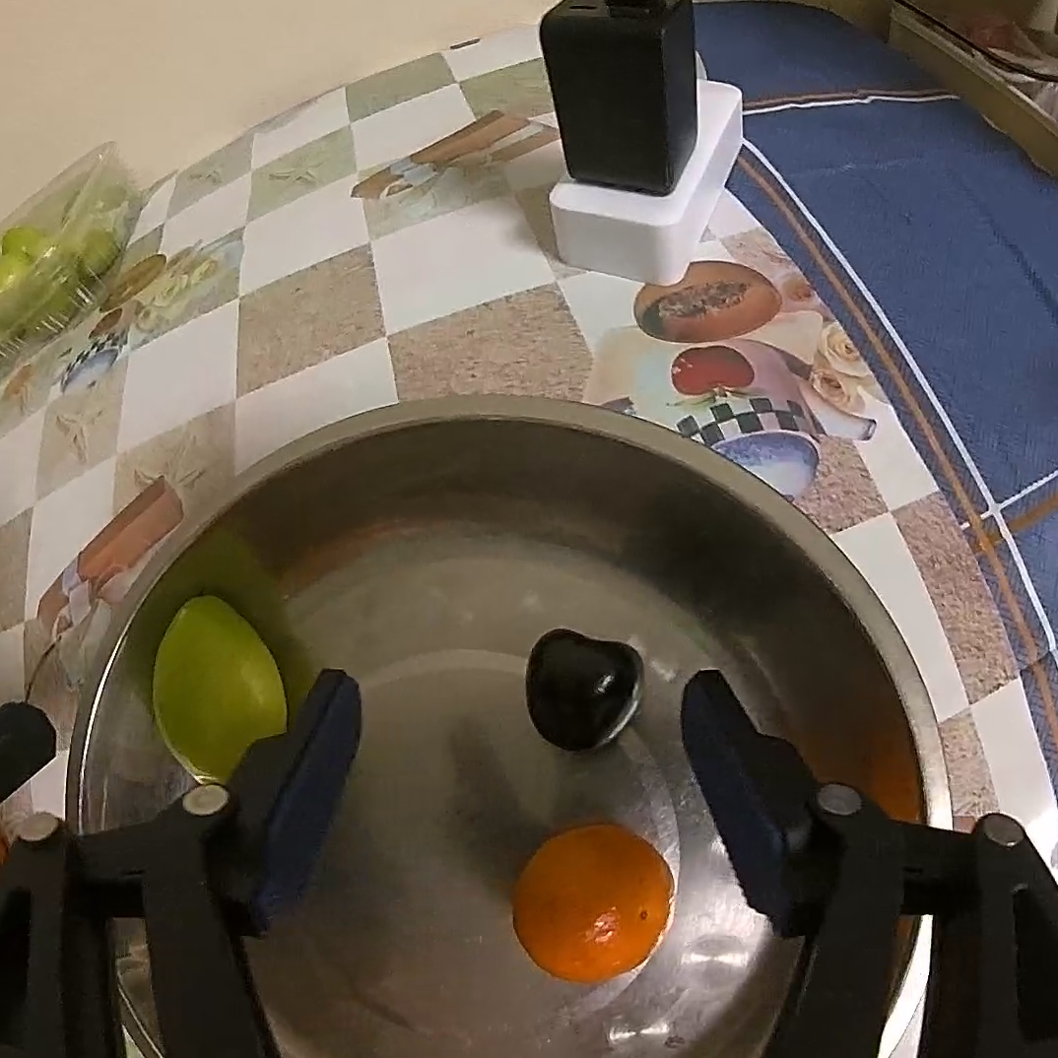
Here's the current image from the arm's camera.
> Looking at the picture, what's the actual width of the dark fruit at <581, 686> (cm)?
2.7 centimetres.
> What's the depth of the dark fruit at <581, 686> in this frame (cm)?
13.2 centimetres.
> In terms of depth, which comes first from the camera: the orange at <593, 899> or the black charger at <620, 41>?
The orange.
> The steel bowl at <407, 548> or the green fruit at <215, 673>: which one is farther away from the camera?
The steel bowl.
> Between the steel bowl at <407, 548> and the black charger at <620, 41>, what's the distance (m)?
0.159 metres.
